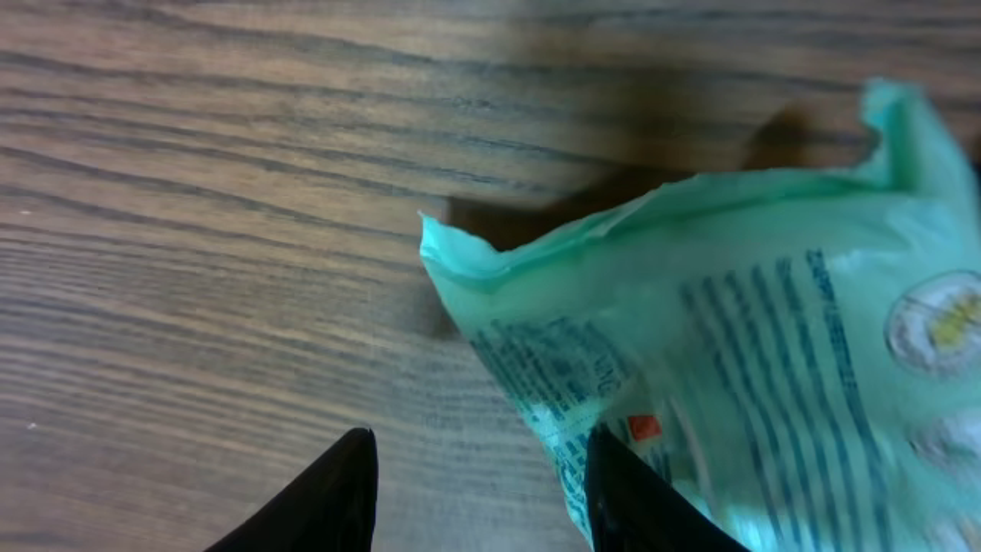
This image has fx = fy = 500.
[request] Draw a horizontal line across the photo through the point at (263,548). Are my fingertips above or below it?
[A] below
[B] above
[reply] B
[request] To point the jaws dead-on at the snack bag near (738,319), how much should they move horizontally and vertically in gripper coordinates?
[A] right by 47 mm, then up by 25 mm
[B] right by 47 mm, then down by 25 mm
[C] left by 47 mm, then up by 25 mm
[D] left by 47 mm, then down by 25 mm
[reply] A
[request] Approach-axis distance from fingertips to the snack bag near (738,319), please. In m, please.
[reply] 0.009 m
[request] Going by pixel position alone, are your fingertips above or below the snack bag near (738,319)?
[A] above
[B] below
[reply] B
